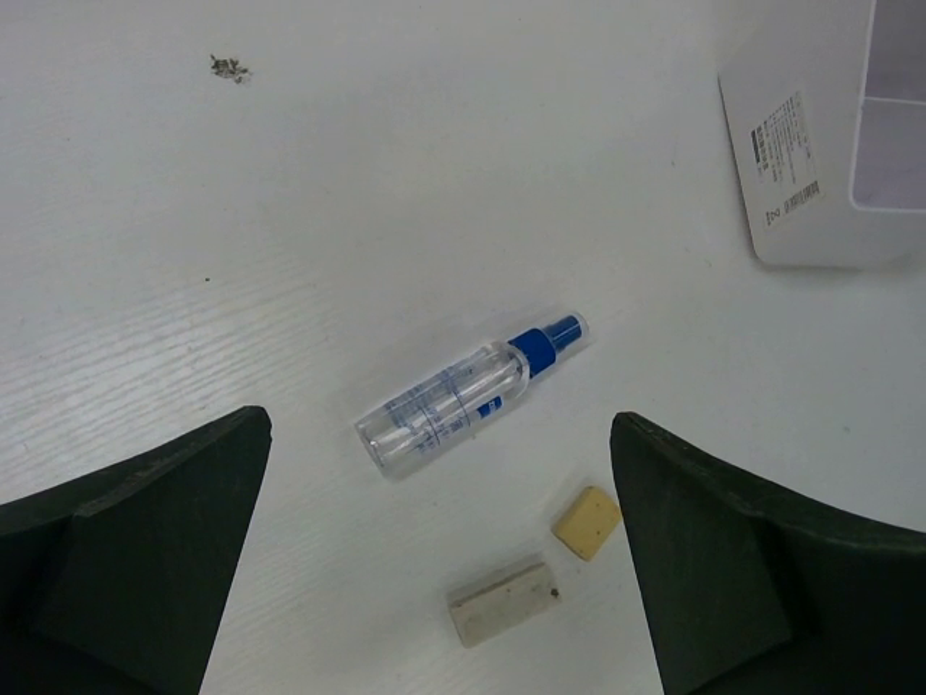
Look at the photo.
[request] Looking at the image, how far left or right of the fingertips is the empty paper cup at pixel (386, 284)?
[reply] This photo doesn't show any empty paper cup.
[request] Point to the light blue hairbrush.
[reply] I don't see the light blue hairbrush anywhere in the frame.
